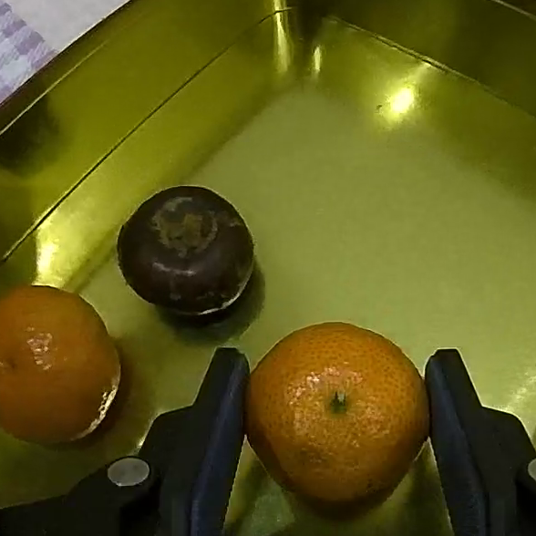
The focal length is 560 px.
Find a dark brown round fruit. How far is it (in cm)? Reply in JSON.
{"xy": [183, 250], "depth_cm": 14.3}
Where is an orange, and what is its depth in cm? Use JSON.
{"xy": [46, 361], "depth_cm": 11.8}
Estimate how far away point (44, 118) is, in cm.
15.5
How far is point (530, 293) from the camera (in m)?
0.157
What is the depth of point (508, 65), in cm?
18.0
